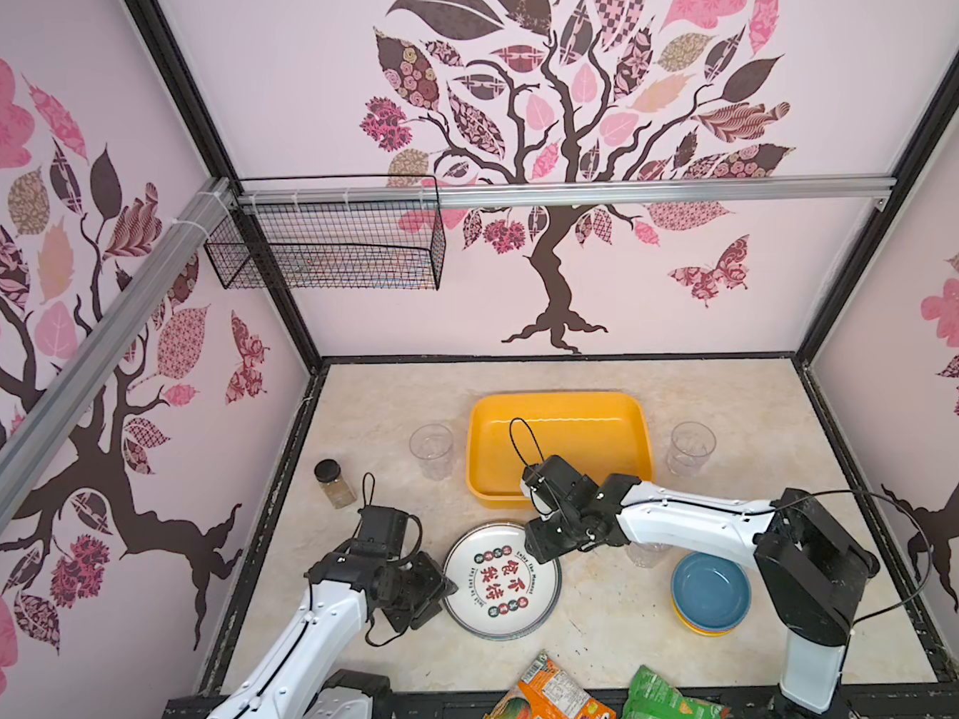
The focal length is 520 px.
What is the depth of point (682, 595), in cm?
82.2
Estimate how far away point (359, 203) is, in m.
0.917
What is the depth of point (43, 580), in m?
0.598
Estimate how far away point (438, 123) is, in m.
0.867
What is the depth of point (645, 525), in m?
0.607
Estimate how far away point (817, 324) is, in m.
1.185
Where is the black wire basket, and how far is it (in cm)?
(373, 247), 81.2 cm
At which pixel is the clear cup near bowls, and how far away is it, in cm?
(646, 555), 88.9 cm
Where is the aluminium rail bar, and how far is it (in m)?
(205, 213), 0.829 m
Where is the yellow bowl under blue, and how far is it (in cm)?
(703, 632), 78.7 cm
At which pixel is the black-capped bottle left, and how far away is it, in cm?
(338, 492), 93.7 cm
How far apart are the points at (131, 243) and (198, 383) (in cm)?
23.2
